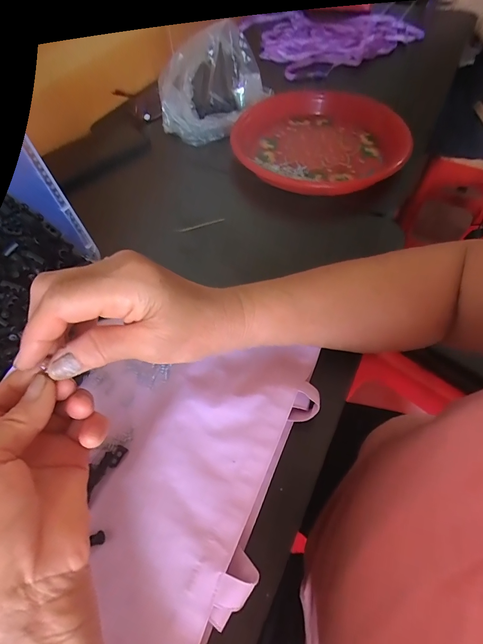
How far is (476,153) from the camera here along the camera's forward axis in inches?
40.21

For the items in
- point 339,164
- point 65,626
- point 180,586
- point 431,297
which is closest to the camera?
point 65,626

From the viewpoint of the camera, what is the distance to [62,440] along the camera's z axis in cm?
22.0

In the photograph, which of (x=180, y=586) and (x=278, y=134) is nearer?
(x=180, y=586)

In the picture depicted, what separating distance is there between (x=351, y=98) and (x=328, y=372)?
44.5cm

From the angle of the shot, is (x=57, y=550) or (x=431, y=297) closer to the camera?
(x=57, y=550)

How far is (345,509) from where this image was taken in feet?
1.09

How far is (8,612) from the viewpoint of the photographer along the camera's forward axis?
5.64 inches

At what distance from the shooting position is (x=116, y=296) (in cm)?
18.9

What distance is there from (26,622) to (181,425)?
5.35 inches

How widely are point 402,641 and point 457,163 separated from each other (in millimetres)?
1142

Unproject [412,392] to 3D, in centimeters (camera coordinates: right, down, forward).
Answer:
(32.3, 13.4, 65.3)

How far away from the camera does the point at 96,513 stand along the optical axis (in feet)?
0.81

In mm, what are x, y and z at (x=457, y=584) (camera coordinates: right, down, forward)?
(116, 141, 186)

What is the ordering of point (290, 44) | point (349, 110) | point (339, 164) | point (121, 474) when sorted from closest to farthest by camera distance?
point (121, 474)
point (339, 164)
point (349, 110)
point (290, 44)

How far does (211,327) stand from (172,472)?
0.11 meters

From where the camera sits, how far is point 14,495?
0.16 meters

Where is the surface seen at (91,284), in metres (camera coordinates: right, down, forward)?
(-0.082, -0.020, 0.188)

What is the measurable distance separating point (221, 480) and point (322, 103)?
1.796ft

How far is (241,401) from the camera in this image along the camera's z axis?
10.65 inches

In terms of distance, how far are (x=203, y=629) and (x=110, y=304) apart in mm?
195

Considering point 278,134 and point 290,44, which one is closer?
point 278,134

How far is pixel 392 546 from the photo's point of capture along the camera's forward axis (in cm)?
23.3
